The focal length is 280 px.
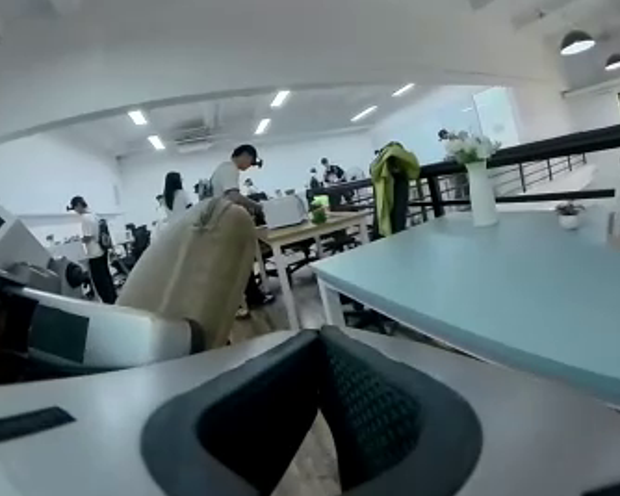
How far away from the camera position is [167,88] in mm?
2151

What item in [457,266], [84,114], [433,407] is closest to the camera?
[433,407]

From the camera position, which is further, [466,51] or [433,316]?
[466,51]

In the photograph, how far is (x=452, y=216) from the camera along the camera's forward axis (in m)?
1.22

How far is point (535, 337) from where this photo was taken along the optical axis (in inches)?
13.61

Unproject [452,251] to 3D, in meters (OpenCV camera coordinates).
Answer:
(0.422, 0.023, 0.790)

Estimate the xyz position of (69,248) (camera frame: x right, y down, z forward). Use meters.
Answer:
(-2.908, 0.130, 2.892)

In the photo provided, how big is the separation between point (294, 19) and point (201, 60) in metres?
1.17

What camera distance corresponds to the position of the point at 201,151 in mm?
5179

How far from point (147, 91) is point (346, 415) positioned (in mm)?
2870

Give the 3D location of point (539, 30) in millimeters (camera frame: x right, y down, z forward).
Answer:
(4412, -3908, 3321)

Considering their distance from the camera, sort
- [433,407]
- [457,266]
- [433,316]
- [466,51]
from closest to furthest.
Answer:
[433,407] < [433,316] < [457,266] < [466,51]

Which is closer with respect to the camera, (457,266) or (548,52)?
(457,266)

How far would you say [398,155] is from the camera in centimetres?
150.5

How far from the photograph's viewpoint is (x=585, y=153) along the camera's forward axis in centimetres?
73.1

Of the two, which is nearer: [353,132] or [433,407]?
[433,407]

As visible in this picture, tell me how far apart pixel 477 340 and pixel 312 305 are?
2.22 metres

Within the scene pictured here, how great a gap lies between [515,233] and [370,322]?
47.15 inches

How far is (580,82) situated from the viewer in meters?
3.82

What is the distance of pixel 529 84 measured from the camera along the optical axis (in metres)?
3.93

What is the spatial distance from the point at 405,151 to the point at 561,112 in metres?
6.19

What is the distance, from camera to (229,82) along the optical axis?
2.34 m

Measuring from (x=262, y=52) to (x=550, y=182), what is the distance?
5028 mm
